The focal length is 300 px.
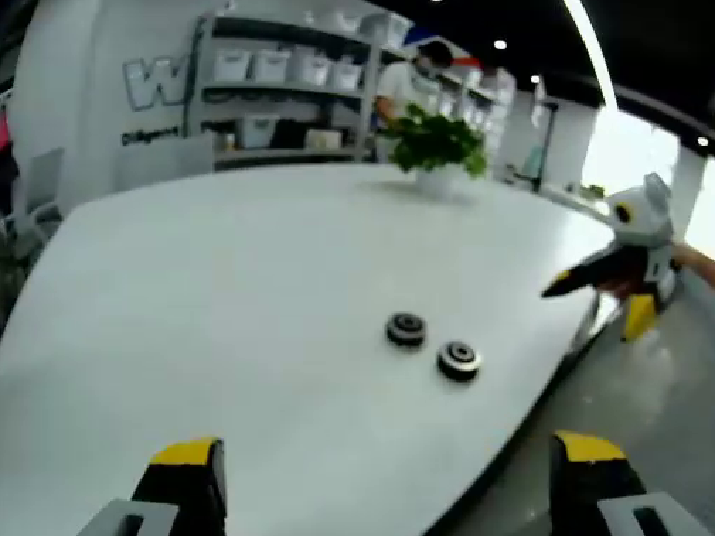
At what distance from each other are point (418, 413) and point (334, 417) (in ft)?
0.225

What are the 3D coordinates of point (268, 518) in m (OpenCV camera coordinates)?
(-0.060, 0.152, 0.132)

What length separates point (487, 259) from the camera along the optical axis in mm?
535

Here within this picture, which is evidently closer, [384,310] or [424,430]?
[424,430]

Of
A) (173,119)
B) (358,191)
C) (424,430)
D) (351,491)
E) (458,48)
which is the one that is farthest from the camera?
(458,48)

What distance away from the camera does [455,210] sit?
84.3 cm

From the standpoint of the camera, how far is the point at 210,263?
1.337ft

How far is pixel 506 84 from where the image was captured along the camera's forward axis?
3609mm

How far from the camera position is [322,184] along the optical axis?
0.918 m

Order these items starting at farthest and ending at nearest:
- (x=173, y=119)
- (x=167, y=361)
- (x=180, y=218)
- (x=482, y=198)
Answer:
(x=173, y=119) > (x=482, y=198) > (x=180, y=218) > (x=167, y=361)

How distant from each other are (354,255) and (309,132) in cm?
225.6

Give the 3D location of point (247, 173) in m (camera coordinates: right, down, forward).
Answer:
(-0.411, -0.358, 1.032)

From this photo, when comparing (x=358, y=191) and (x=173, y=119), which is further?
(x=173, y=119)

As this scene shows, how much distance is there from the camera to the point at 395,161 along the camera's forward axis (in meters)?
0.953

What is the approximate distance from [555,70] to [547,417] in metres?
5.383

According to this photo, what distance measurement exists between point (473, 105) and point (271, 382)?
4273 mm

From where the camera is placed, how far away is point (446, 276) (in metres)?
0.446

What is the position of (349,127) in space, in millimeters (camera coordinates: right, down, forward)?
(-110, -1498, 2971)

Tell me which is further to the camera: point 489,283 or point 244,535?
point 489,283

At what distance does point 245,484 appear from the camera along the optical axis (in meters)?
0.152

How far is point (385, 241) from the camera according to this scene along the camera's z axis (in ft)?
1.785

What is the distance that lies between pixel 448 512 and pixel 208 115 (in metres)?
2.805

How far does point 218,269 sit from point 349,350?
23.2 centimetres
